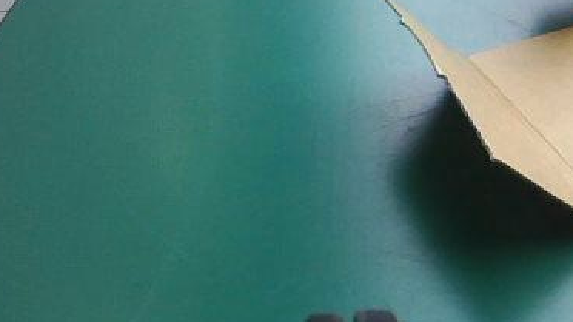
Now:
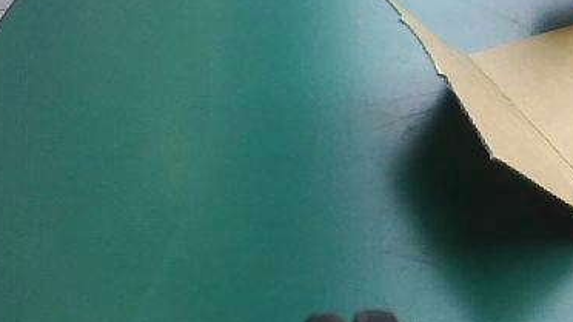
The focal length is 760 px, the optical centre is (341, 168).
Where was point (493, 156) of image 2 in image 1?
[493, 156]
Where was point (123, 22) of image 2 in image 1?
[124, 23]
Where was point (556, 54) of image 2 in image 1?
[556, 55]
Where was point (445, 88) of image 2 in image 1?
[445, 89]
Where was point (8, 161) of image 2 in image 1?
[8, 161]
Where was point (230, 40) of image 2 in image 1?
[230, 41]
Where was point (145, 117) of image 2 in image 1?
[145, 118]
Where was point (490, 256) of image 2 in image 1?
[490, 256]
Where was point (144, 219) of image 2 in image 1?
[144, 219]
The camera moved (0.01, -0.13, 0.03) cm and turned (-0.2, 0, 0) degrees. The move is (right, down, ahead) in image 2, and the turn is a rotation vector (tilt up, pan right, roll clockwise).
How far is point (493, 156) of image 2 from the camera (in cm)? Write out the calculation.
In image 1: (493, 156)
Lens distortion: small
With the camera's turn undone = (493, 156) rotated by (0.2, 0, 0) degrees = (493, 153)
Parallax in y = 153 - 156 = -3 px, too small to triangulate
Estimated depth ≈ 33.5 cm
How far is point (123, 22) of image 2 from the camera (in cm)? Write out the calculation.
In image 1: (124, 23)
Lens distortion: small
With the camera's turn undone = (124, 23) rotated by (0.2, 0, 0) degrees = (124, 20)
Parallax in y = 20 - 22 = -2 px, too small to triangulate
Estimated depth ≈ 60.7 cm
